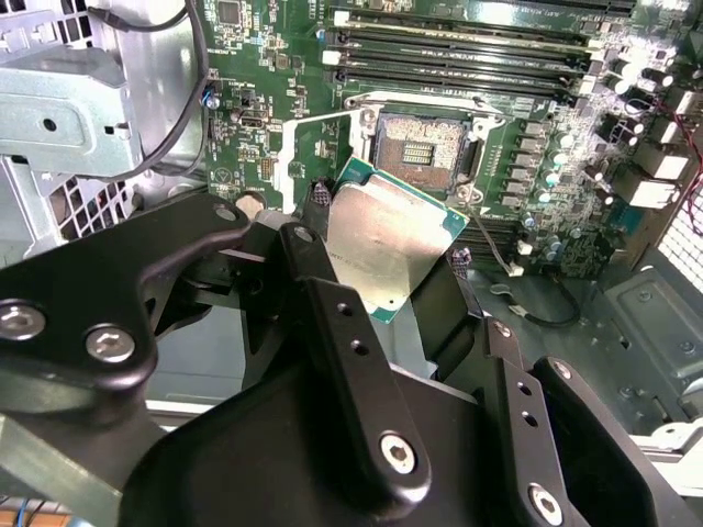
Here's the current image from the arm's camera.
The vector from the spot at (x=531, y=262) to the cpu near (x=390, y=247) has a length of 23.1 centimetres.
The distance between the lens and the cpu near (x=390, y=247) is 14.7 centimetres.
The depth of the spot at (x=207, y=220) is 10.0 centimetres.
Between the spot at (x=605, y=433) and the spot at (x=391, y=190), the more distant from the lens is the spot at (x=391, y=190).
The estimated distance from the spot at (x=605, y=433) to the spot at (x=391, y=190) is 8.8 centimetres.
